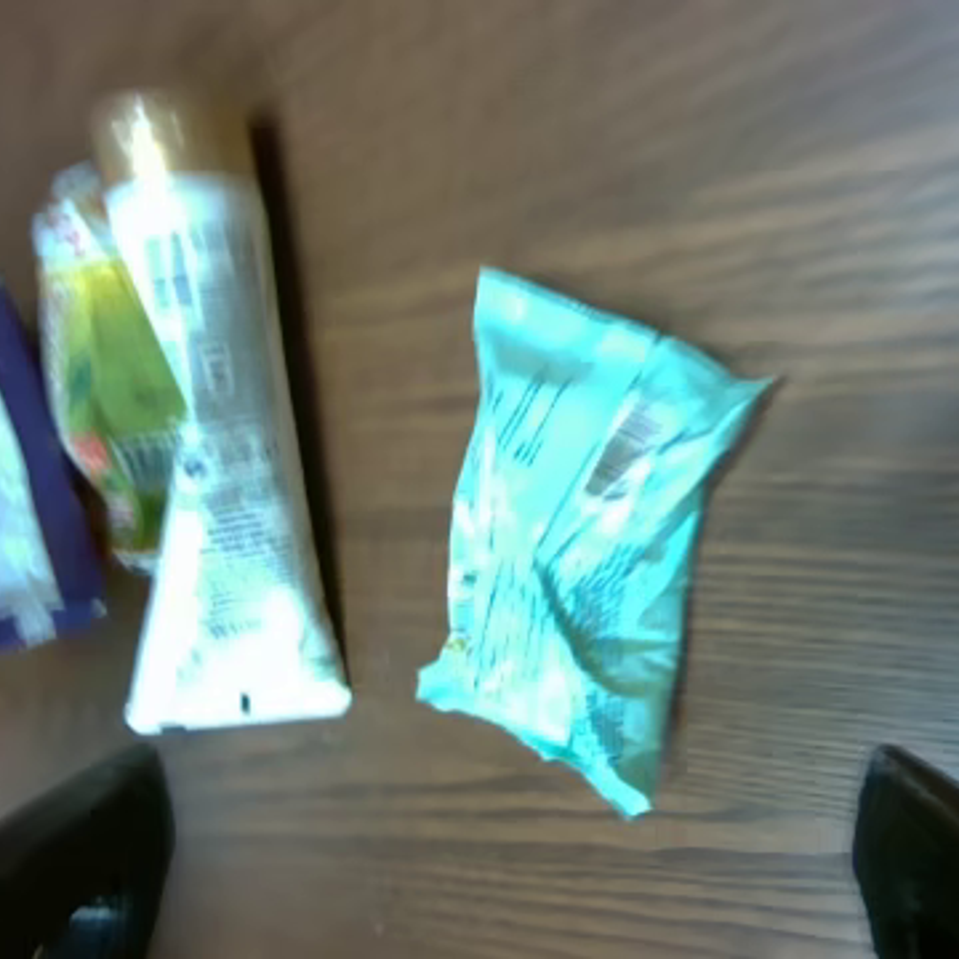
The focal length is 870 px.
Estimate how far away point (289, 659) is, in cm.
30.4
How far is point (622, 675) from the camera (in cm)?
22.6
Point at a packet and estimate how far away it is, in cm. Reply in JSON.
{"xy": [614, 414], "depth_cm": 21.0}
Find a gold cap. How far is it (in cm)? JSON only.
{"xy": [158, 134], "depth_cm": 25.2}
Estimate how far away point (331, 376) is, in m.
0.292
